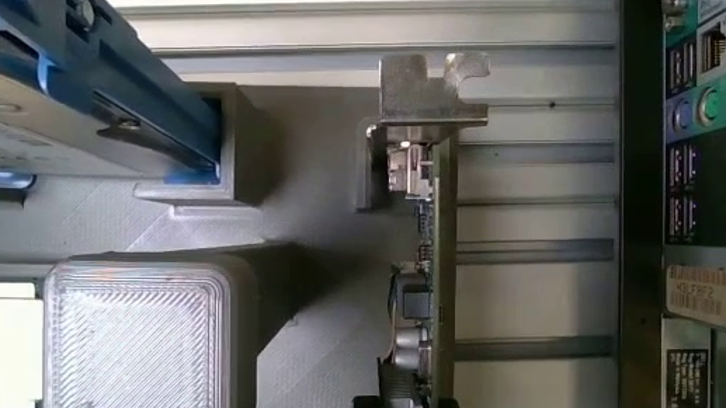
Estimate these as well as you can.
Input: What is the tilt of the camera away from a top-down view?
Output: 4 deg
